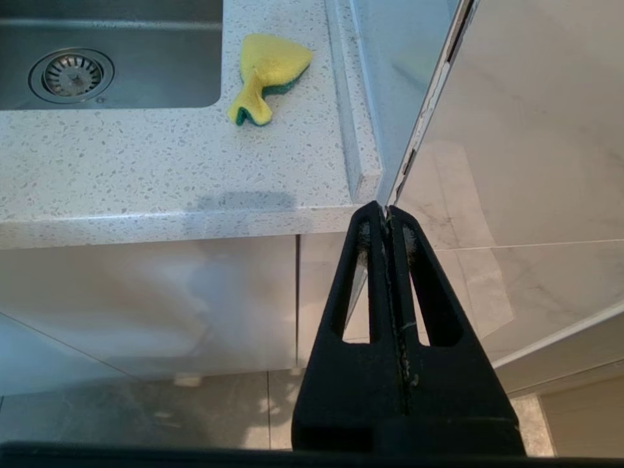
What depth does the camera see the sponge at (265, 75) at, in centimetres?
33.7 cm
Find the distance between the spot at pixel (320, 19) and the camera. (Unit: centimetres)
39.8 cm
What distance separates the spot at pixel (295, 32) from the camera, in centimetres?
38.7 cm
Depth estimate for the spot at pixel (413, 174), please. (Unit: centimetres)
24.0 cm
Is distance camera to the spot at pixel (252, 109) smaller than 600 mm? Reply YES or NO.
YES
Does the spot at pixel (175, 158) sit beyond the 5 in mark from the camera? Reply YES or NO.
YES
